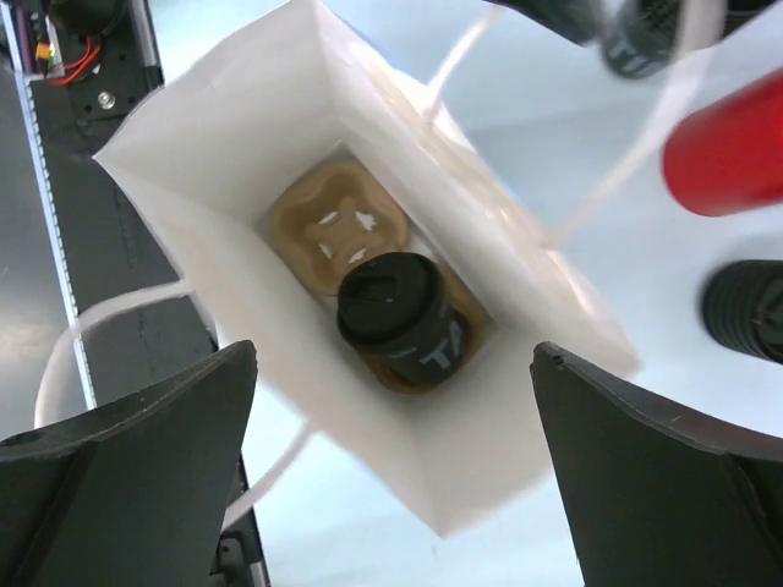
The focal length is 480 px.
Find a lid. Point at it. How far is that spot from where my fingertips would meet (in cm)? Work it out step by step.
Where the fingertips would meet: pixel (393, 351), depth ≈ 14.9 cm
Lid: pixel (381, 292), depth ≈ 35.7 cm
Forward = object depth − fingertip depth = 35.7 − 14.9 = 20.8 cm
Right of the fingertips ≈ -1.1 cm
Down from the fingertips ≈ -2.0 cm
Straight-line distance = √(forward² + right² + down²) = √(20.8² + (-1.1)² + (-2.0)²) = 20.9 cm
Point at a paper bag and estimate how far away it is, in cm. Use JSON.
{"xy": [220, 135], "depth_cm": 25.2}
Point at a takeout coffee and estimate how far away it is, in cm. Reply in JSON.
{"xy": [395, 322], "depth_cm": 34.0}
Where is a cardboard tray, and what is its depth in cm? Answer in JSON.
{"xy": [319, 226], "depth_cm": 44.6}
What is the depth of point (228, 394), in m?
0.123
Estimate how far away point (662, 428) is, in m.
0.079
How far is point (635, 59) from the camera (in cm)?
41.2
